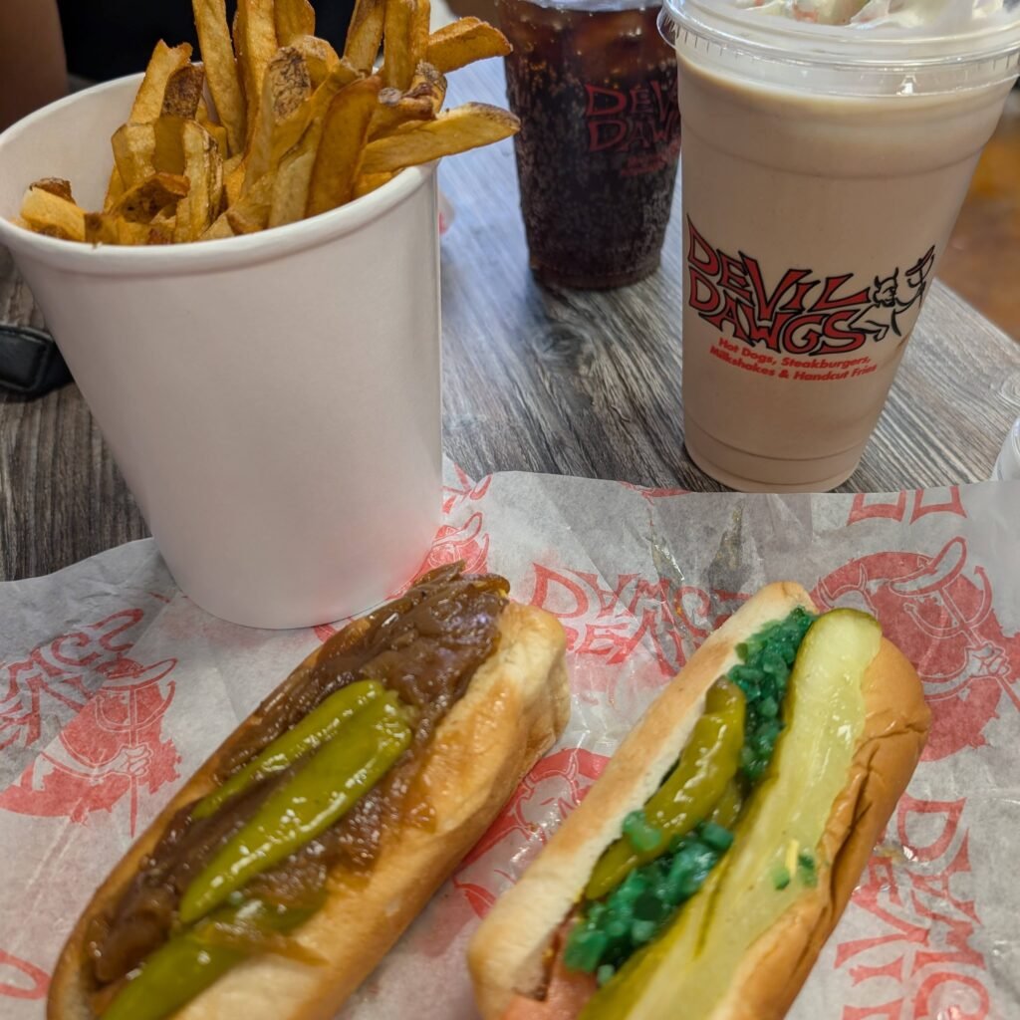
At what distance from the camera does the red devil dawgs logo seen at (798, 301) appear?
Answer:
approximately 390 mm
